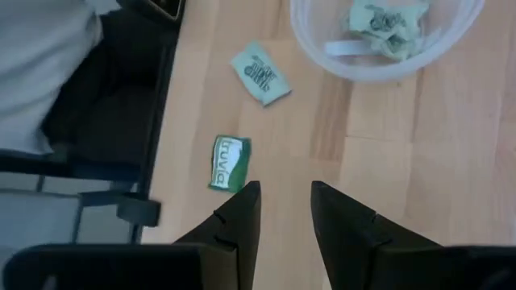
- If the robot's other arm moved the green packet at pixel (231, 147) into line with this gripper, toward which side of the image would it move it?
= right
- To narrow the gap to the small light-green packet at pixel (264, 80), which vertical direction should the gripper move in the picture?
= up
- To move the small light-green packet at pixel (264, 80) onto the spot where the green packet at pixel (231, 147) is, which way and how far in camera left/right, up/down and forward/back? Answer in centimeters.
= left by 2.9, down by 6.0, forward by 0.2
